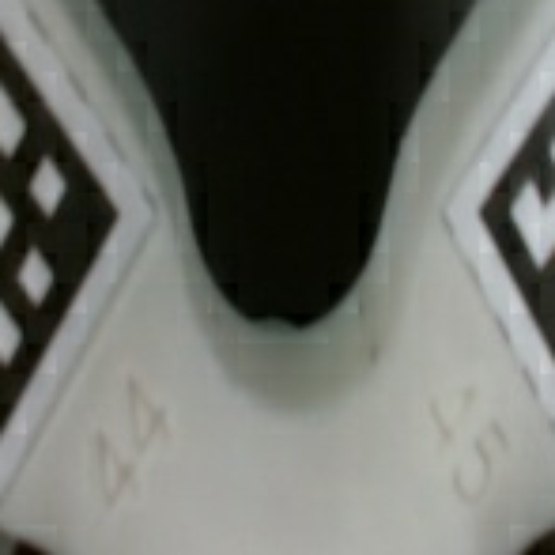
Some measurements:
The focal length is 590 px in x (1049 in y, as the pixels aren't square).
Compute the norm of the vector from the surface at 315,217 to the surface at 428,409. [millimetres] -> approx. 41 millimeters
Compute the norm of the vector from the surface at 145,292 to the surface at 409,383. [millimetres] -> approx. 28 millimeters
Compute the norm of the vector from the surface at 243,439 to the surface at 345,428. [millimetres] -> approx. 11 millimeters
